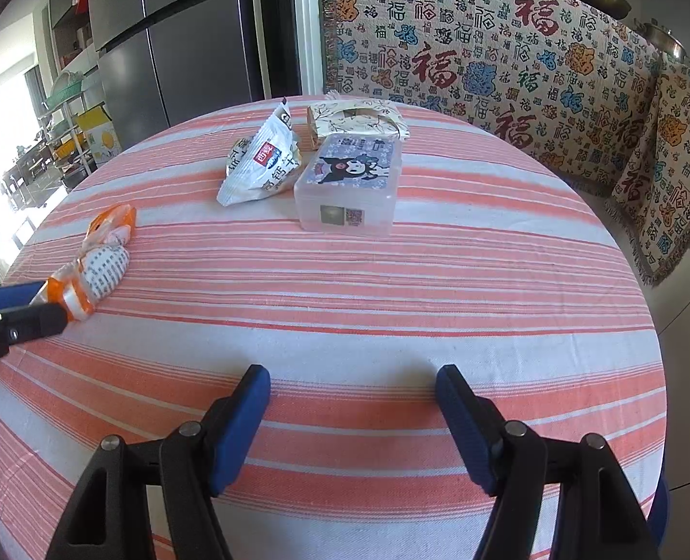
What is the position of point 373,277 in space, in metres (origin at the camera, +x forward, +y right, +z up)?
(0.156, 0.015, 0.001)

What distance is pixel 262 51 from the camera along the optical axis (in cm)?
61.7

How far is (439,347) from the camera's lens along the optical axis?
0.129 meters

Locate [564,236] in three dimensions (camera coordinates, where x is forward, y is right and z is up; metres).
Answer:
(0.180, 0.166, 0.035)

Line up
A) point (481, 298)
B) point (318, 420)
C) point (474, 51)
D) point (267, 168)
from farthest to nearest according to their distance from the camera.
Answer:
point (474, 51) → point (267, 168) → point (481, 298) → point (318, 420)

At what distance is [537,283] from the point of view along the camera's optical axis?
0.151 meters

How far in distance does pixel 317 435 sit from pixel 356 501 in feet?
0.103

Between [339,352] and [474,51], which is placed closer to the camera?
[339,352]

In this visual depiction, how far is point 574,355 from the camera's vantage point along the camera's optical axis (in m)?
0.119

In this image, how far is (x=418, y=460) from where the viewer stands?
0.097 metres

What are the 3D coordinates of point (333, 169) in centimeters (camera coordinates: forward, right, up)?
(17.0, -0.7, 6.7)

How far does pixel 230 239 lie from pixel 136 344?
87 mm

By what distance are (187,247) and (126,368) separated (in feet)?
0.288

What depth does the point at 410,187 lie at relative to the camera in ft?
0.698

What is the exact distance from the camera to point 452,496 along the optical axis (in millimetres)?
86

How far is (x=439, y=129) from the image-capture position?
0.300m

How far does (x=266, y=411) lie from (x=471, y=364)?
0.092m

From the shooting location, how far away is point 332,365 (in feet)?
0.411

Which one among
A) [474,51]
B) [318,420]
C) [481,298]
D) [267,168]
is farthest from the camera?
[474,51]

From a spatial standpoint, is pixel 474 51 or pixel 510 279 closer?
pixel 510 279

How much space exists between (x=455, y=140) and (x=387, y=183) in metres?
0.182

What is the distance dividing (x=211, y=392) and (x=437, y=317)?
0.112m

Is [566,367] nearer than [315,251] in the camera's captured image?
Yes
